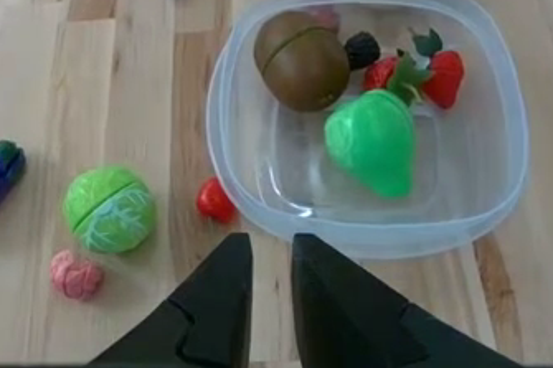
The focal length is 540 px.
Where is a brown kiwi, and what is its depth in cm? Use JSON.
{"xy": [301, 61], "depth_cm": 32.4}
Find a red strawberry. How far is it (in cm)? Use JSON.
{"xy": [441, 76], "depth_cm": 33.3}
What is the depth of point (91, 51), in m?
0.382
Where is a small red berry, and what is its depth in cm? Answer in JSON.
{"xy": [215, 202], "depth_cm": 31.4}
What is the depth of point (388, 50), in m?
0.364
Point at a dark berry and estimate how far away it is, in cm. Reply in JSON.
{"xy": [362, 48], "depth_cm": 34.7}
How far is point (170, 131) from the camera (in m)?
0.348
